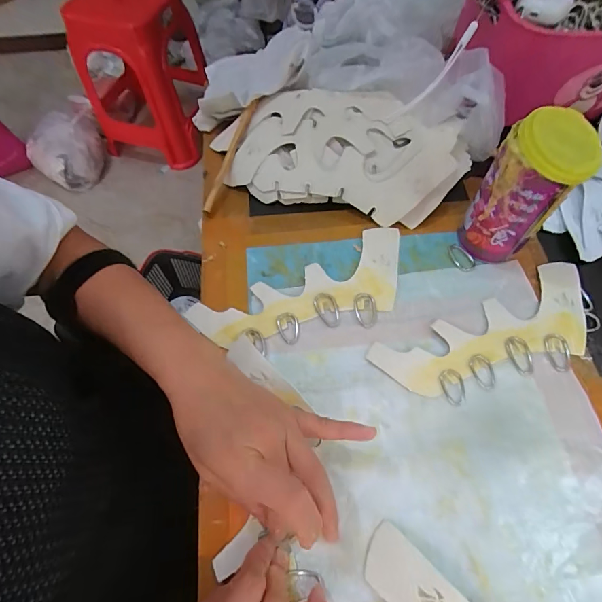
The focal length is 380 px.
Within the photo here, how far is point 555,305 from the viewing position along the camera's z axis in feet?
1.186

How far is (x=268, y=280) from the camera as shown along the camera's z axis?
0.381 metres

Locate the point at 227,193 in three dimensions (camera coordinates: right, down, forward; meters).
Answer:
(-0.084, -0.124, 0.439)

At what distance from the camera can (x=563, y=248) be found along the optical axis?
1.322 feet

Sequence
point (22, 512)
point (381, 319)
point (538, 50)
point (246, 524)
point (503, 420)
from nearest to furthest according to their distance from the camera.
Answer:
1. point (22, 512)
2. point (246, 524)
3. point (503, 420)
4. point (381, 319)
5. point (538, 50)

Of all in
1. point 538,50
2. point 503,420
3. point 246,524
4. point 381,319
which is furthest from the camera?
point 538,50

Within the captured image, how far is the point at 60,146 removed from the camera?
4.480ft

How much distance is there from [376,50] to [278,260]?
269 millimetres

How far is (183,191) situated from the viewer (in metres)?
1.437

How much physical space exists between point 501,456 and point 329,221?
0.887ft

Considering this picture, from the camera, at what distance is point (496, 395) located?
32.1 cm

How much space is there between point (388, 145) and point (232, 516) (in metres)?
0.381

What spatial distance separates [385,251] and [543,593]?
0.955 feet

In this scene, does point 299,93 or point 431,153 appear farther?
point 299,93

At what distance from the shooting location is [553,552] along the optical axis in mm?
268

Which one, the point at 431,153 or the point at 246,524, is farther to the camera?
the point at 431,153

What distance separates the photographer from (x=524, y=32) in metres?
0.385

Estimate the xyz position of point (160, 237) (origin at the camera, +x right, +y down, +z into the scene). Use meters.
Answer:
(-0.504, -0.229, 1.374)

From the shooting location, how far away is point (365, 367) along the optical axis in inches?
13.08

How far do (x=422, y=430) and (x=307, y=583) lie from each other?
0.453 ft

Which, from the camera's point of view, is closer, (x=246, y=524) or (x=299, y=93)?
(x=246, y=524)

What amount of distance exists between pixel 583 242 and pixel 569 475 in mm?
234

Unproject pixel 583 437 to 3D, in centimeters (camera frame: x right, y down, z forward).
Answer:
(22.6, 10.9, 30.6)
